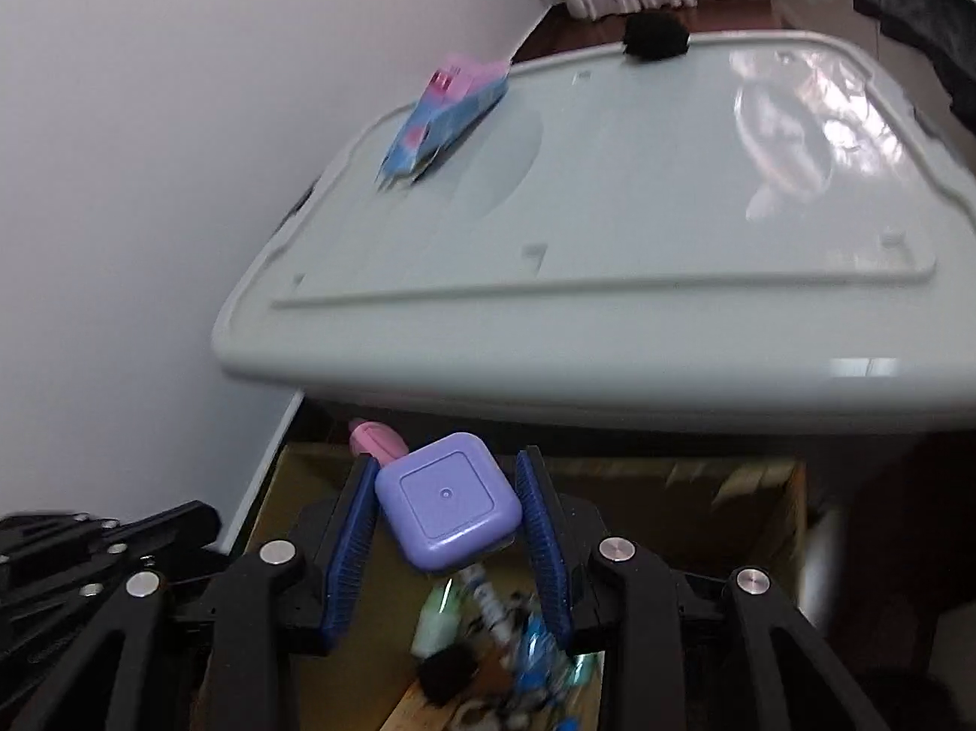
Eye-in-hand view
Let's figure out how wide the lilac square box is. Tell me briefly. Approximately 30 millimeters.
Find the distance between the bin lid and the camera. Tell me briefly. 242 millimeters from the camera.
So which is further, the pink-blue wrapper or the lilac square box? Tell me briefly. Probably the pink-blue wrapper.
